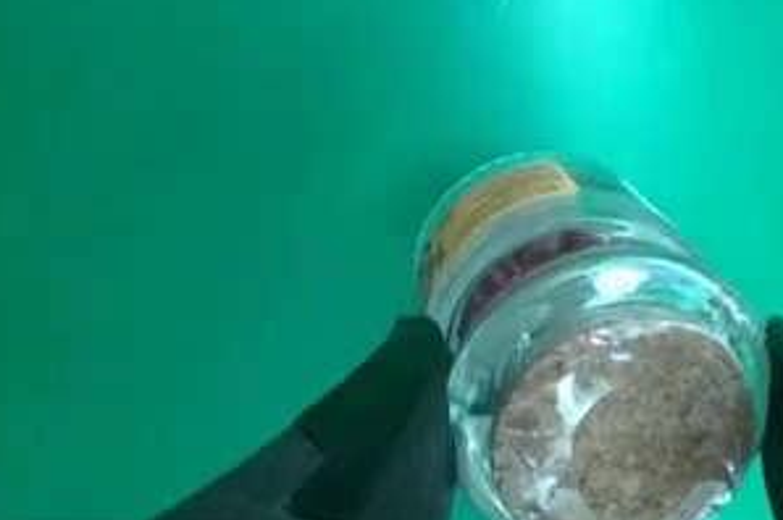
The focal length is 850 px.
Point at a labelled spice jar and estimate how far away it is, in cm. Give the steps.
Location: (608, 379)
Edges: (450, 383), (750, 316)
Size in pixels = √((750 - 450)² + (383 - 316)²) = 307 px
True size ≈ 3.4 cm
Depth = focal length × true size / size in pixels = 850 × 3.4 / 307 = 9.4 cm
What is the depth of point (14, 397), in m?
0.17
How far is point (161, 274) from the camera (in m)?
0.17
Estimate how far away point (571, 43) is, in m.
0.17
